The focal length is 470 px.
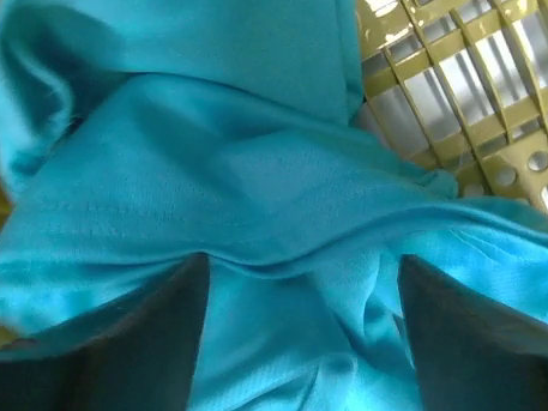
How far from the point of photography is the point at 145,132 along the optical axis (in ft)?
0.54

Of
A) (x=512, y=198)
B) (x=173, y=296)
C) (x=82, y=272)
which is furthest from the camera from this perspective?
(x=512, y=198)

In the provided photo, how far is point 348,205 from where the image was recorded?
15.1cm

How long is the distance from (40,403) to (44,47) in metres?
0.13

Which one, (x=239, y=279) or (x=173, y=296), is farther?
(x=239, y=279)

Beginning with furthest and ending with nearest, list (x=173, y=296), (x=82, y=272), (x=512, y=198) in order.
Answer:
1. (x=512, y=198)
2. (x=82, y=272)
3. (x=173, y=296)

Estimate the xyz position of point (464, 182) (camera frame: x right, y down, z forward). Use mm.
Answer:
(90, -11, 212)

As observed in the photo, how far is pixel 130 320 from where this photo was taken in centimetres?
8.6

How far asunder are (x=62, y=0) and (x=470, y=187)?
183 millimetres

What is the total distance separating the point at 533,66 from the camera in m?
0.19

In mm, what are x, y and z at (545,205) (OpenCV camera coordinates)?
(129, 0, 211)

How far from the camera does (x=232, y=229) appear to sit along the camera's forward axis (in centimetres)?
15.7

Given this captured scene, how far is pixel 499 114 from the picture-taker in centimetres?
19.9

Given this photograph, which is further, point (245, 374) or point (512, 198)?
point (512, 198)

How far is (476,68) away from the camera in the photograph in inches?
7.66

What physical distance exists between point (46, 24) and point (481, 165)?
0.18 meters

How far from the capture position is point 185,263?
0.12m

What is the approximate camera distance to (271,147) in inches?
6.49

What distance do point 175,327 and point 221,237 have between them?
0.05 m

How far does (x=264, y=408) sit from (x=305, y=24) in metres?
0.14

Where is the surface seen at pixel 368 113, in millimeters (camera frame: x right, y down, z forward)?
(43, -42, 205)

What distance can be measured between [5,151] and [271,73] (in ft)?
0.31

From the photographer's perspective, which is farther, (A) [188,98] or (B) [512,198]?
(B) [512,198]
